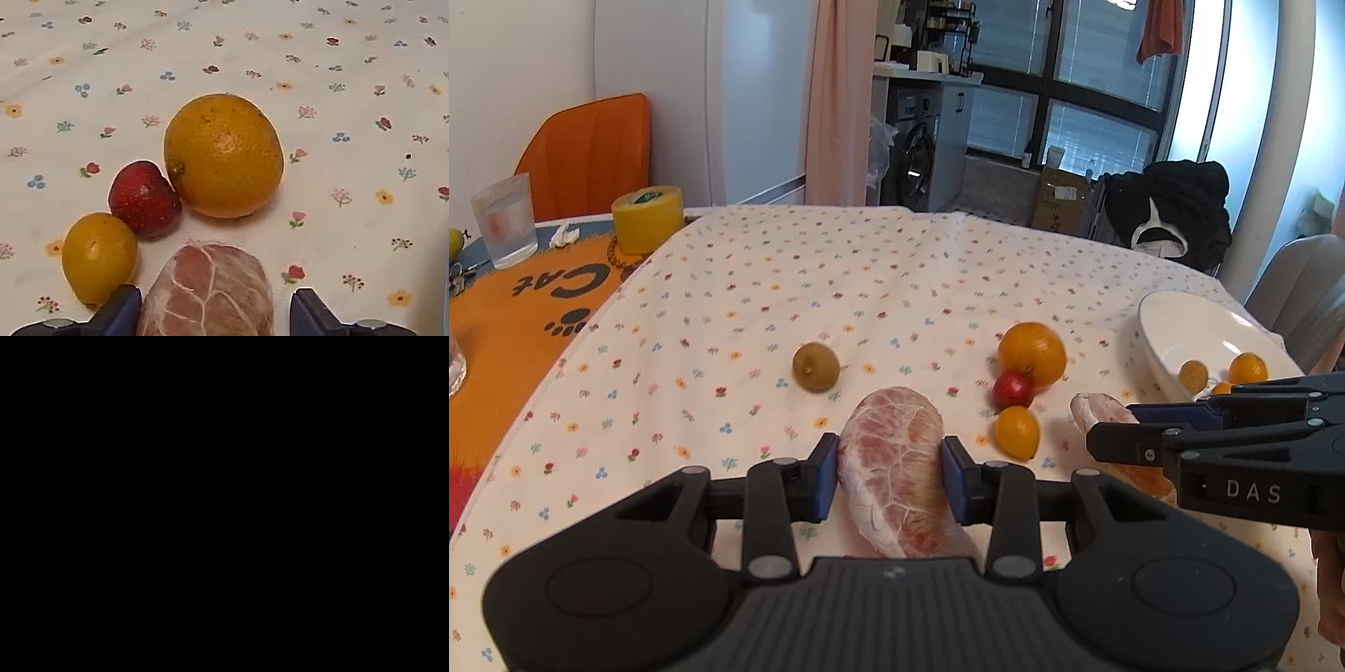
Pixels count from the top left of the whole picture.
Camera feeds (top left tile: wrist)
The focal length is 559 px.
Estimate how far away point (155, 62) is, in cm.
27.1
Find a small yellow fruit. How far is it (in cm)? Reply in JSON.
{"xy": [98, 257], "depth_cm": 16.3}
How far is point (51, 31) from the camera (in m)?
0.293
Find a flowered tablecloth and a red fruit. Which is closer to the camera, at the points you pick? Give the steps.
Flowered tablecloth: pixel (197, 10), depth ≈ 29.7 cm
Red fruit: pixel (144, 198), depth ≈ 17.9 cm
Compare the depths: 17.9 < 29.7
Answer: red fruit
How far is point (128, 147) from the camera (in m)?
0.227
